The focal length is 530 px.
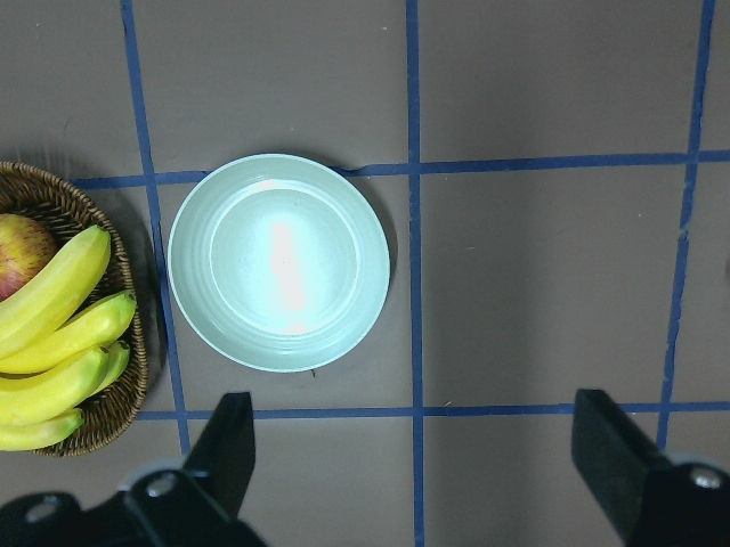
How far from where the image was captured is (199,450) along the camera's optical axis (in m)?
0.11

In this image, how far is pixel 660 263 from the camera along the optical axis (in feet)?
1.58

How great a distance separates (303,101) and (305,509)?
1.341 ft

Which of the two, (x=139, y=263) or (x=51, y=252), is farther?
(x=139, y=263)

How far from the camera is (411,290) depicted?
0.49 metres

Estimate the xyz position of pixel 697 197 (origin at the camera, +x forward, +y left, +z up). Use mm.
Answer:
(465, -282, 65)

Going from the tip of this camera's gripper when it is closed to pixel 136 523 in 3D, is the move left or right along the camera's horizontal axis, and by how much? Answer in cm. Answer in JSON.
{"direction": "left", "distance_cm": 5.1}

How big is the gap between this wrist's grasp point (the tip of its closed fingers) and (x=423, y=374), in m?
0.36

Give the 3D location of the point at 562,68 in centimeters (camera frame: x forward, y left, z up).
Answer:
(44.2, -15.6, 16.9)

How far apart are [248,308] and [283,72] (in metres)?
0.21

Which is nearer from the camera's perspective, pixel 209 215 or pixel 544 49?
pixel 544 49

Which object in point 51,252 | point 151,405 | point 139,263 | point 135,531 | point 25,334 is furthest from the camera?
point 151,405

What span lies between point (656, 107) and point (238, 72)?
353 millimetres

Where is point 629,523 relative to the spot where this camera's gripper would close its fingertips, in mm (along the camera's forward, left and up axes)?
(-50, -41, -13)

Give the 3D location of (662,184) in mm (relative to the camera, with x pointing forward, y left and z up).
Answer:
(463, -250, 76)

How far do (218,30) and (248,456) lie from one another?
0.41 m

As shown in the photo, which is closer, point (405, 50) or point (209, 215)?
point (405, 50)

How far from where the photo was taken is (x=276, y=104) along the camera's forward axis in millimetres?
457

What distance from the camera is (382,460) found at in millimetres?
541

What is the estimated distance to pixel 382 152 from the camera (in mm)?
464

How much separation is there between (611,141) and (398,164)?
0.600 feet

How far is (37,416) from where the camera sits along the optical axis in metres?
0.45

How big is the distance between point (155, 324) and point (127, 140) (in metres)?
0.17

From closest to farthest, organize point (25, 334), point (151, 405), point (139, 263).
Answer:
point (25, 334) → point (139, 263) → point (151, 405)

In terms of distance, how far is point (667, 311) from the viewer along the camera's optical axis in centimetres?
49.1

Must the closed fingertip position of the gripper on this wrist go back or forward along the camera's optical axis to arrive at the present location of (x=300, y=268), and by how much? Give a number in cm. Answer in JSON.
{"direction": "forward", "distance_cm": 32.8}

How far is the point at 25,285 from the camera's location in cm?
43.4
